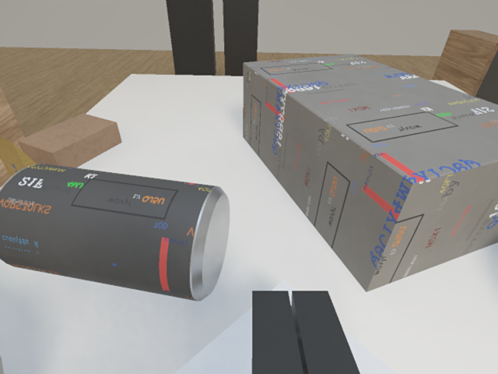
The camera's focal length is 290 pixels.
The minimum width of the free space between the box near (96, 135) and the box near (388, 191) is 14 cm.
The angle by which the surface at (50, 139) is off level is 0°.
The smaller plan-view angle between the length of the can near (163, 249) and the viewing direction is 80°.
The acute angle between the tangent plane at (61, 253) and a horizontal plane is 73°.
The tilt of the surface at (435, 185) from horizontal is 90°.
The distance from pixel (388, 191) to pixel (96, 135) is 28 cm.
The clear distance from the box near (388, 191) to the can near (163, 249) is 7 cm.
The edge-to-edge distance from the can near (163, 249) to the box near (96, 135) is 8 cm.
